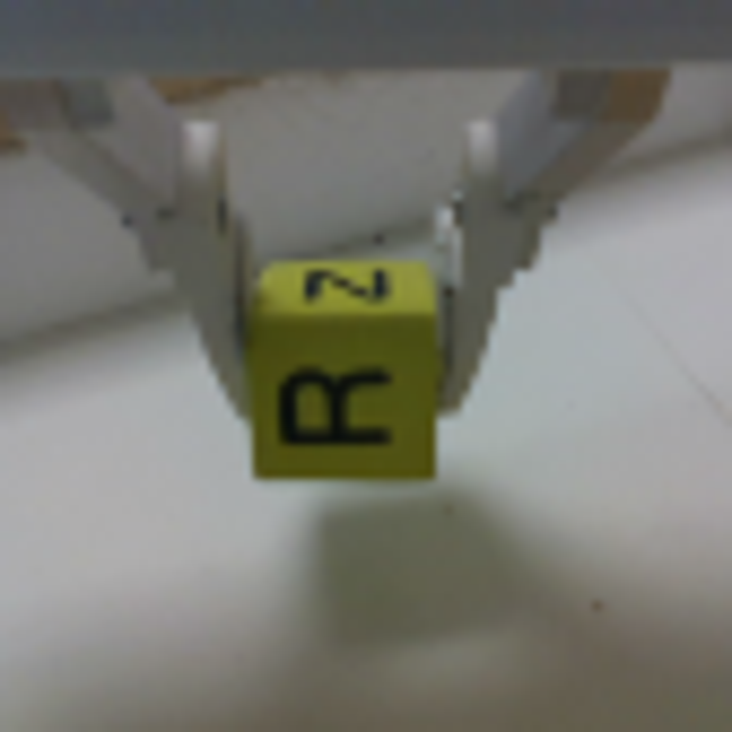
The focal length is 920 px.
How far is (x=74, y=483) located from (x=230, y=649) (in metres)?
0.07

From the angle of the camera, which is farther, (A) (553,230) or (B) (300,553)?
(A) (553,230)

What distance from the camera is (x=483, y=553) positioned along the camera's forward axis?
0.656ft

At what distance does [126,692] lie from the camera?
0.623 feet

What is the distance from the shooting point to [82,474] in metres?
0.24

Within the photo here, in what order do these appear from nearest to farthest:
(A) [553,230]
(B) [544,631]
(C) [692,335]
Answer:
(B) [544,631], (C) [692,335], (A) [553,230]

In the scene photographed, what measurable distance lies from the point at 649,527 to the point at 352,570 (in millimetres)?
65

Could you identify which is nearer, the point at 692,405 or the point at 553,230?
the point at 692,405

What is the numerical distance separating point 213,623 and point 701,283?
156 mm

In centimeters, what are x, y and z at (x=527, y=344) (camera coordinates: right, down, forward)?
(4.1, -0.6, 24.6)

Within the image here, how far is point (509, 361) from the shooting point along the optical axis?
24.3 cm

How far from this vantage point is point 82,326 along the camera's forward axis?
286mm

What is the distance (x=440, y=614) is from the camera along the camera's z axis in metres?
0.19

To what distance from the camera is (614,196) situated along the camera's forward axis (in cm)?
29.0

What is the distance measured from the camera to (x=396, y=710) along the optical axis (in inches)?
6.98

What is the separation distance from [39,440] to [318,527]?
0.09 m

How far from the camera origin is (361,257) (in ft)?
0.95

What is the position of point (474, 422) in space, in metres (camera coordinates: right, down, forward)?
(0.025, 0.014, 0.229)

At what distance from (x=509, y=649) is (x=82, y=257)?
171 mm

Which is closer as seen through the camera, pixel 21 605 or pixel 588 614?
pixel 588 614

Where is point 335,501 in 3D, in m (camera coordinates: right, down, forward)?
(-0.009, 0.032, 0.218)

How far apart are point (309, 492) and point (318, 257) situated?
97 millimetres

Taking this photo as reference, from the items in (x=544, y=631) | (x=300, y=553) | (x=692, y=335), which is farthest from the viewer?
(x=692, y=335)
